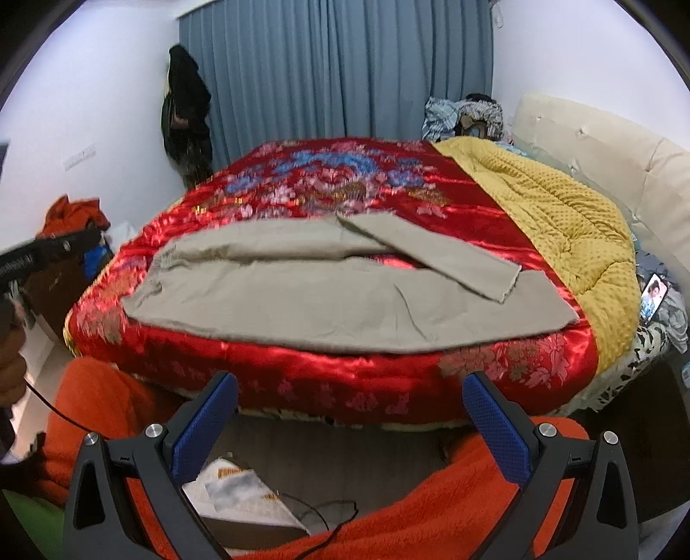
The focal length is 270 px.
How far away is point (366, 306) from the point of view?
0.423 meters

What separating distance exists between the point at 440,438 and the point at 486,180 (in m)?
0.960

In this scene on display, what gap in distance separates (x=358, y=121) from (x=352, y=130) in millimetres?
105

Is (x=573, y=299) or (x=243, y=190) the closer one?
(x=573, y=299)

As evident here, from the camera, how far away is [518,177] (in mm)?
842

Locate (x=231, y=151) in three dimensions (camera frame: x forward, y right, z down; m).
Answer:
(2.329, -1.273, -1.536)

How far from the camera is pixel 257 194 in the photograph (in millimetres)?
818

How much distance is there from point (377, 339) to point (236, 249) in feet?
1.162

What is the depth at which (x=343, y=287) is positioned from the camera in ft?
1.494

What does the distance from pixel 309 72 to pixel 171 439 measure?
2.723 meters

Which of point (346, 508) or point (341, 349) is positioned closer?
point (341, 349)

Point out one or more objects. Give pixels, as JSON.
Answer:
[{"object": "phone", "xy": [653, 297]}]

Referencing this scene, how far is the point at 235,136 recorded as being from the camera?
2213 mm

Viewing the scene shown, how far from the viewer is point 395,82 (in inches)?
69.01

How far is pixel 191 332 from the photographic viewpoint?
1.216 ft

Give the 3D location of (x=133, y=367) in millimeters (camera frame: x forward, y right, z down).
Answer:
(423, -481, 161)

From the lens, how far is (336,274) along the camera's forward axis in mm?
484

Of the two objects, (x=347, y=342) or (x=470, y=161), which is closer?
(x=347, y=342)
